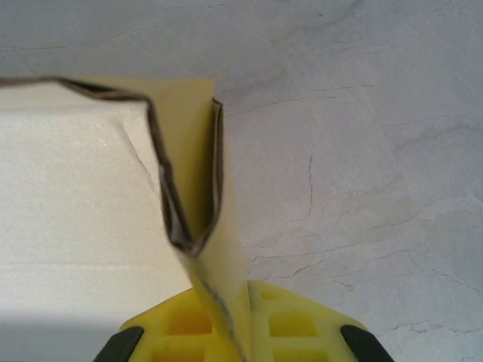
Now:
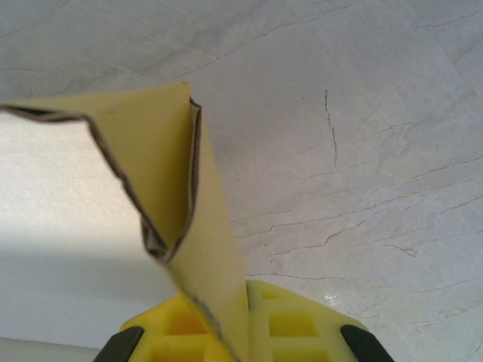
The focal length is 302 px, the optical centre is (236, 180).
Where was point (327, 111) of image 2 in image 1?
[310, 172]
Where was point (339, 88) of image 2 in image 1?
[320, 156]
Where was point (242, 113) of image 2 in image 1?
[248, 161]
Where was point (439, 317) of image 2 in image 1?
hidden
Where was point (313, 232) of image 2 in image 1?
[286, 266]
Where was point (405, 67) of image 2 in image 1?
[364, 149]
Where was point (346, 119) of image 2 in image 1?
[322, 180]
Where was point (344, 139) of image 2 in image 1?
[318, 195]
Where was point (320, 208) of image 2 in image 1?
[293, 246]
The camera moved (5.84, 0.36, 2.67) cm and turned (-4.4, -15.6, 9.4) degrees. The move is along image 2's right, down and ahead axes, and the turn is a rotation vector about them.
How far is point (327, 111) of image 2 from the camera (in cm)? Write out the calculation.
Same point in image 1: (310, 172)
Lens distortion: small
With the camera's turn undone = (310, 172) rotated by (4.4, 15.6, -9.4) degrees = (402, 126)
Disparity in x = 402 - 327 = 75 px
Pixels from centre = 402 - 236 = 166 px
Depth = (focal length * move right - pixels from centre * move ahead) / disparity = (302 * 5.84 - 166 * 2.67) / 75 = (1763.68 - 443.22) / 75 = 1320.46 / 75 = 17.6 cm
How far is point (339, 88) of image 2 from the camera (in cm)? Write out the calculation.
Same point in image 1: (320, 156)
Lens distortion: small
With the camera's turn undone = (320, 156) rotated by (4.4, 15.6, -9.4) degrees = (412, 105)
Disparity in x = 412 - 339 = 73 px
Pixels from centre = 412 - 236 = 176 px
Depth = (focal length * move right - pixels from centre * move ahead) / disparity = (302 * 5.84 - 176 * 2.67) / 73 = (1763.68 - 469.92) / 73 = 1293.76 / 73 = 17.7 cm
